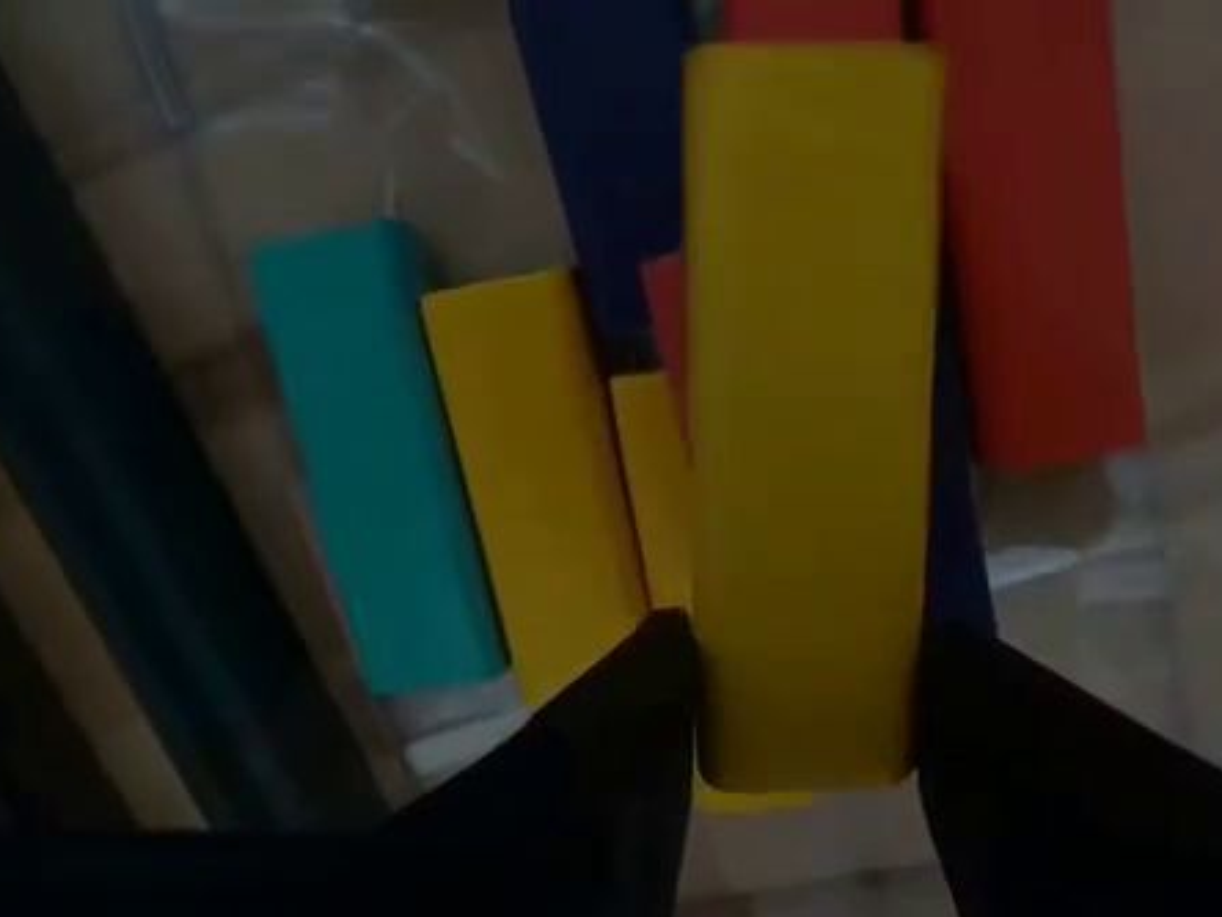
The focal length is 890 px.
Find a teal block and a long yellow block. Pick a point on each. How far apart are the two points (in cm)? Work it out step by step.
Teal block: pixel (342, 279), depth: about 13.3 cm
Long yellow block: pixel (813, 114), depth: about 8.2 cm
Difference across the image: about 6.6 cm
Depth difference = 13.3 - 8.2 = 5.1 cm
Distance = sqrt(difference across the image^2 + depth difference^2) = sqrt(6.6^2 + 5.1^2) = 8.3 cm
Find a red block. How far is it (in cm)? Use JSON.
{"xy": [1033, 125], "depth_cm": 12.2}
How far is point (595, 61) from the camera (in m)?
0.123
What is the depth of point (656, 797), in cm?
7.8
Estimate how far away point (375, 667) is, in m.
0.149
